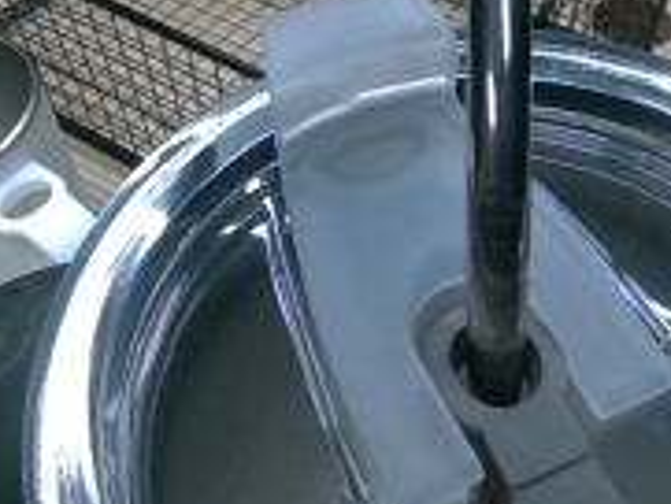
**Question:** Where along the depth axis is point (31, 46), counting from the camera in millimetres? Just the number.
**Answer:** 455

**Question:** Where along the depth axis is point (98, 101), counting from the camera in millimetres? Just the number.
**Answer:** 425

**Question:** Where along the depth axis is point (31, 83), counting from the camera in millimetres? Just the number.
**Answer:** 286

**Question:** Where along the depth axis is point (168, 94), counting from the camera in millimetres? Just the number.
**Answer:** 423

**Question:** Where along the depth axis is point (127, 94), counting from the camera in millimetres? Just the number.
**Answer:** 427

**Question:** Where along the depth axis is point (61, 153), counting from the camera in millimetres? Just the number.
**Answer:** 294

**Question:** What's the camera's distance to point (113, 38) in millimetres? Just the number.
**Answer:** 455

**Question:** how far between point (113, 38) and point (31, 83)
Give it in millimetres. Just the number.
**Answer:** 181

